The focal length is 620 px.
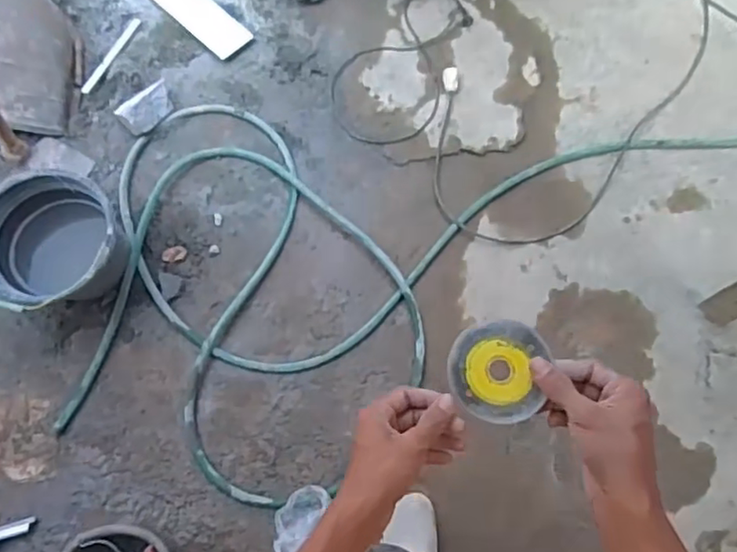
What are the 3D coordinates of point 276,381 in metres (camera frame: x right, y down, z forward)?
(-0.214, 0.247, 1.470)

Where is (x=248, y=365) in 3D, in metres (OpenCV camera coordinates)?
(-0.279, 0.209, 1.472)

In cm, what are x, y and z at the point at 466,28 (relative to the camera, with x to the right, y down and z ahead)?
(27.9, -69.9, 173.1)

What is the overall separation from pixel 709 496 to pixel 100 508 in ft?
4.417

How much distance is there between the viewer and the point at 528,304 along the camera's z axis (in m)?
1.513

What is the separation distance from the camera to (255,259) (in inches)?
61.39

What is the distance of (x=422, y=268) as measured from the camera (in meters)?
1.551

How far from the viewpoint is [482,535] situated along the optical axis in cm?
149.2

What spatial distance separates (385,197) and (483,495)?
77.4 cm

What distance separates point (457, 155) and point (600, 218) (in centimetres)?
40.1

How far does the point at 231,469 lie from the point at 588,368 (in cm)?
107.1

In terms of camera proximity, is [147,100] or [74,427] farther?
[147,100]

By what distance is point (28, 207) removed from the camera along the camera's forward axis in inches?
55.95

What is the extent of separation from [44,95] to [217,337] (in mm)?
753

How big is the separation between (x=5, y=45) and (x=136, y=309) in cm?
70.0

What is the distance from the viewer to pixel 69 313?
4.863 feet

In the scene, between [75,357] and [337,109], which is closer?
[75,357]

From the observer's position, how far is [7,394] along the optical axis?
146.2 cm

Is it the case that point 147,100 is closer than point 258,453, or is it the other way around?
point 258,453

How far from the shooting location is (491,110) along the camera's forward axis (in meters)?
1.650

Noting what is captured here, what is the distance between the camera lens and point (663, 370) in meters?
1.474
